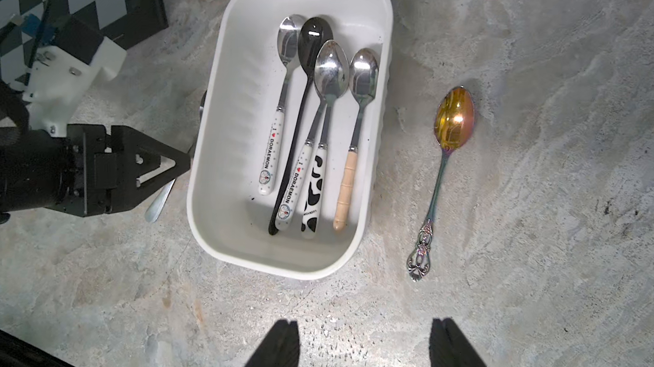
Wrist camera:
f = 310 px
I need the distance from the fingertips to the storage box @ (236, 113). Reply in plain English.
270 millimeters in a straight line.
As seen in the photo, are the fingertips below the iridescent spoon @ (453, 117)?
Yes.
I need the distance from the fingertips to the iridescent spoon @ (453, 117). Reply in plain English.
212 millimeters in a straight line.
